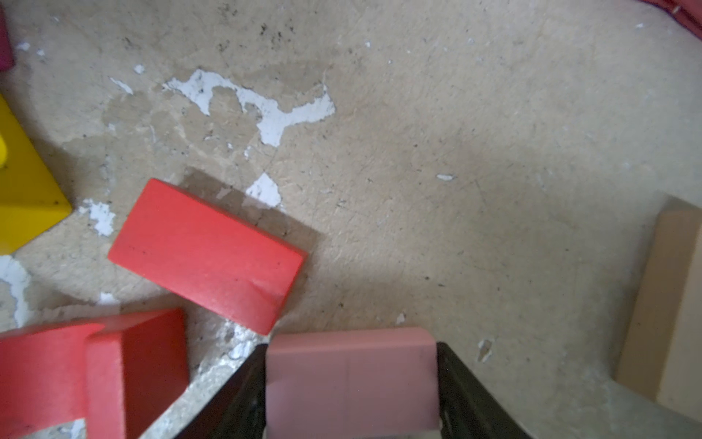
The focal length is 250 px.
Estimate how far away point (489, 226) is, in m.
0.11
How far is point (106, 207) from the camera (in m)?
0.10
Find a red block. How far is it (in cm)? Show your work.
Location: (184, 243)
Edges: (128, 216), (286, 295)
Size in pixels = √((286 - 128)² + (295 - 216)²) = 177 px
Physical size ≈ 6.0 cm
Depth = focal length × physical size / size in pixels = 250 × 6.0 / 177 = 8.5 cm
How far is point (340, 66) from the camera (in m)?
0.11
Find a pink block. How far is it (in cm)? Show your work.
Location: (352, 383)
Edges: (266, 389), (437, 380)
Size in pixels = √((437 - 266)² + (389 - 380)²) = 171 px
Physical size ≈ 5.6 cm
Depth = focal length × physical size / size in pixels = 250 × 5.6 / 171 = 8.2 cm
